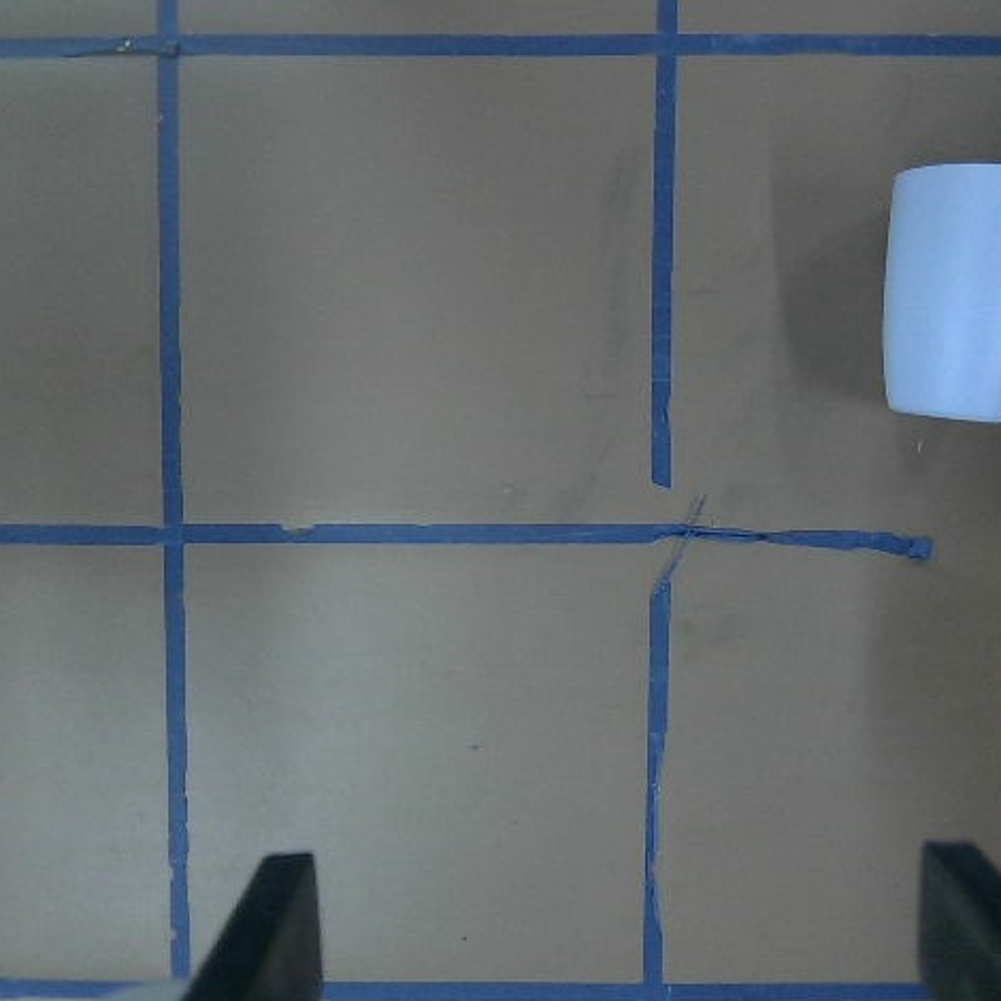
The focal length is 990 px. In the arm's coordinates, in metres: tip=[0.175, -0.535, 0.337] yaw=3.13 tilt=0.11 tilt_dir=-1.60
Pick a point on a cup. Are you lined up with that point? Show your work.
Cup: at (976, 228)
Spot straight below the gripper: (564, 621)
Gap right in the image ≈ 0.180 m
Gap up in the image ≈ 0.175 m
Image right, in the arm's axes = (cos(yaw), sin(yaw)) = (cos(3.13), sin(3.13)) = (-1.000, 0.012)
Image up, in the arm's axes = (-sin(yaw), cos(yaw)) = (-0.012, -1.000)
Move = gap right × image right + gap up × image up = 0.180 × (-1.000, 0.012) + 0.175 × (-0.012, -1.000) = (-0.182, -0.173) m
Goal = tip + move = (0.175, -0.535) + (-0.182, -0.173) = (-0.007, -0.708) m
Distance to move = √((-0.182)² + (-0.173)²) = 0.251 m
Lined up (within 0.02 m)? 0.251 ≥ 0.02, so no
